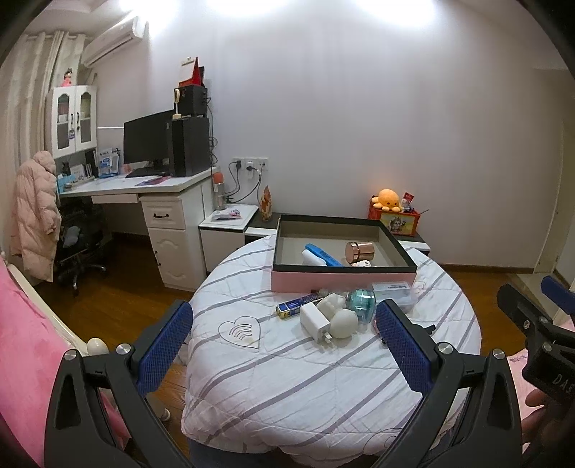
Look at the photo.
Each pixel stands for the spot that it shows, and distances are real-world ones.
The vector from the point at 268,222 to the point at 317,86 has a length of 1.0 m.
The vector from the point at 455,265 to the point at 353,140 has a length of 1.5 m.
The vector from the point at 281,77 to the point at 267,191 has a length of 0.8 m.
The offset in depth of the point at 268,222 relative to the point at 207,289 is 1.0 m.
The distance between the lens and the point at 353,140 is 1.3 m.
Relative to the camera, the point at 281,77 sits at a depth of 1.2 m.
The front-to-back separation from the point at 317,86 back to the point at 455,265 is 0.4 m.
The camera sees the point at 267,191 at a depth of 1.4 m.
